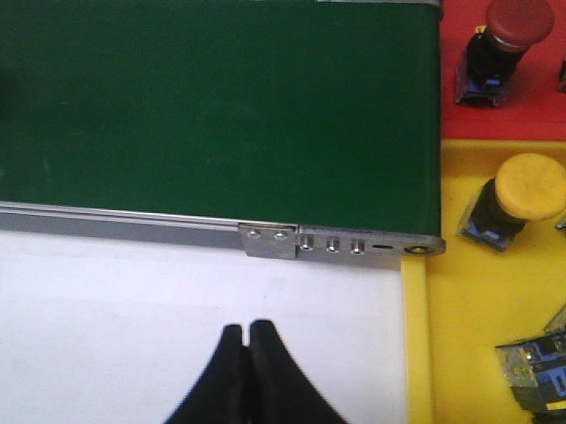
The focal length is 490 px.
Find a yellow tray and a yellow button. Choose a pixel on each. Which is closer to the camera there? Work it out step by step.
Yellow tray: pixel (491, 298), depth ≈ 31.8 cm
Yellow button: pixel (529, 179), depth ≈ 26.0 cm
Depths: 26.0 < 31.8
Closer: yellow button
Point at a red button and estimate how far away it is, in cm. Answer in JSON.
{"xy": [520, 22], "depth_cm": 28.6}
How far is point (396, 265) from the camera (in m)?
0.328
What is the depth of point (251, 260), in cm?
34.0
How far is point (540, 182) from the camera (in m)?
0.259
